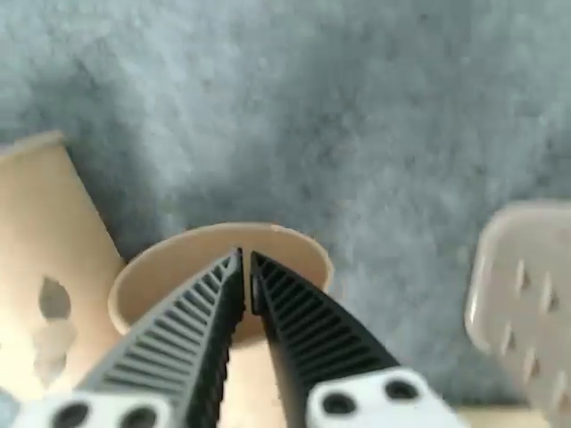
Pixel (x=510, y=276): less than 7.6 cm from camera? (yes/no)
no
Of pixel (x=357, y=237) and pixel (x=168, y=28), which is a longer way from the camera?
pixel (x=357, y=237)
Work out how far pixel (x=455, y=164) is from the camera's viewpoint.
16.2 cm
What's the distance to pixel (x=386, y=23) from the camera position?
14.4 cm
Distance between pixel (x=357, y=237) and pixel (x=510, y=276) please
5.9 cm
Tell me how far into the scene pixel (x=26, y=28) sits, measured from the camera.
15.0 cm
